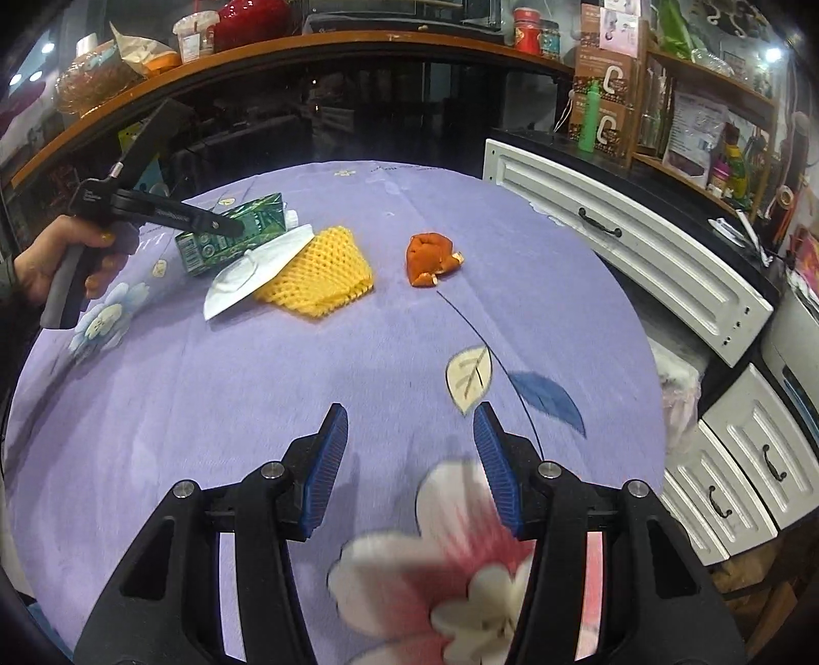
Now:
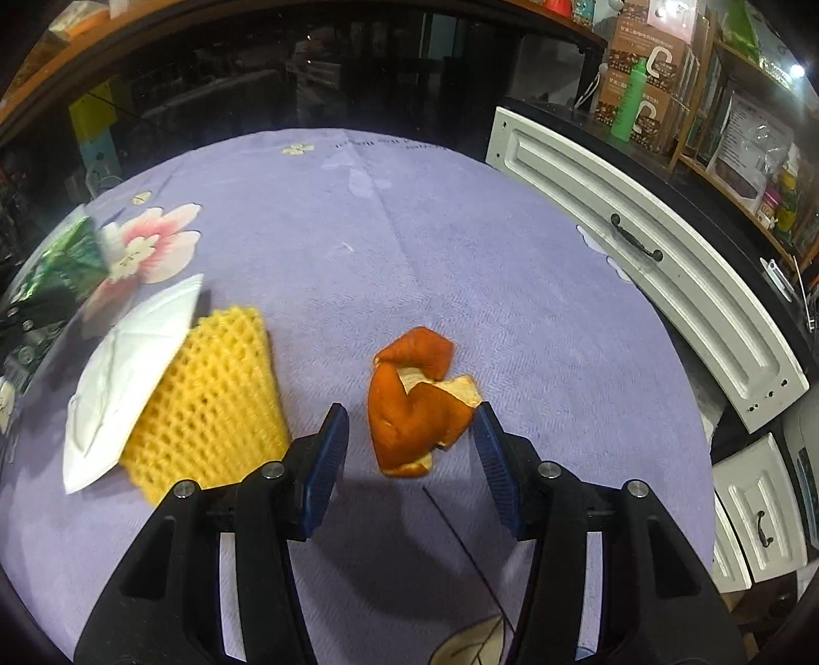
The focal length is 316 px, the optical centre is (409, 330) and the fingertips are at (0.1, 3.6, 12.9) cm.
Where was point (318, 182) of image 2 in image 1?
[365, 189]
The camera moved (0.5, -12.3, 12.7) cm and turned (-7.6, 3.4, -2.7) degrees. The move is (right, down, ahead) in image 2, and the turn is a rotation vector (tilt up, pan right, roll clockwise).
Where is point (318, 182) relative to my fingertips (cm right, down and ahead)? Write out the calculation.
Same point in image 1: (365, 189)
Lens distortion: too large to triangulate
Depth ≈ 24.6 cm
Right of the camera ≈ -8.0 cm
Down from the camera ≈ -13.0 cm
From the fingertips = (right, down, depth) - fingertips = (-8.0, -13.0, 24.6) - (0.1, 3.6, 12.9) = (-8.1, -16.6, 11.7) cm
Between the fingers? no
